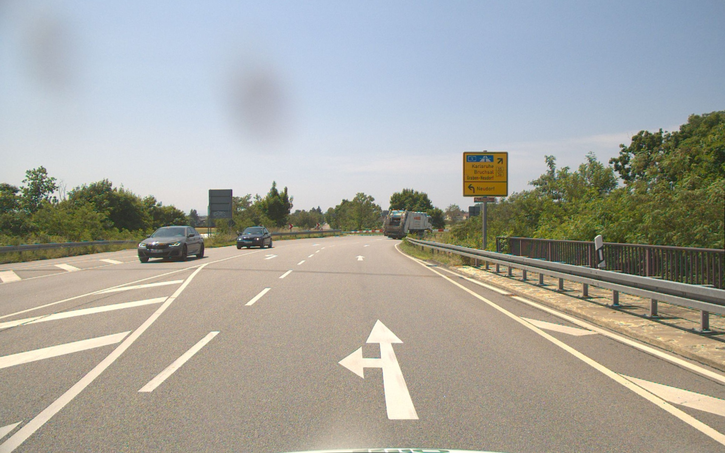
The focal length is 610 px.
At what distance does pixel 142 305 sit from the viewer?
11.2 meters

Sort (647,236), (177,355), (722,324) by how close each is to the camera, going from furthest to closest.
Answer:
(647,236) > (722,324) > (177,355)

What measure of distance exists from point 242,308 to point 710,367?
733 centimetres

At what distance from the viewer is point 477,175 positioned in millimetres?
24431

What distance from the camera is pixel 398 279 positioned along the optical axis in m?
17.3

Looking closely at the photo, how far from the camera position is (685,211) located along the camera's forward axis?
17613mm

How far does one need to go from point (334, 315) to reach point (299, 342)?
2315 millimetres

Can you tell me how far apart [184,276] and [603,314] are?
11867 millimetres

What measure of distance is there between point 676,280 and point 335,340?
5.34 meters

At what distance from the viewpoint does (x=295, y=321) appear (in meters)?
9.58

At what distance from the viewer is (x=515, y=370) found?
6.45 metres

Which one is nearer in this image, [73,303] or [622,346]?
[622,346]

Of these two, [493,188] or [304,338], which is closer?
[304,338]

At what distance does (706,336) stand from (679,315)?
5.64 ft

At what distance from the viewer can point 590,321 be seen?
32.3ft

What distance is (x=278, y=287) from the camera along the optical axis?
48.1 ft

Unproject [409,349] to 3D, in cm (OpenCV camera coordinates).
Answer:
(51, 147, 745)

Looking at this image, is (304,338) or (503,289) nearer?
(304,338)

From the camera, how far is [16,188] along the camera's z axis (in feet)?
155

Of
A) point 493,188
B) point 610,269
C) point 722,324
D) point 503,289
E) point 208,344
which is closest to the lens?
point 208,344

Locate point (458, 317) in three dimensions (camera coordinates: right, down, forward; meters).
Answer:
(1.49, 1.50, 10.14)

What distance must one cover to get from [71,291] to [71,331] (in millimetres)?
5998

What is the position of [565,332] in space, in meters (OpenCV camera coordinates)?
(2.86, 1.51, 8.86)
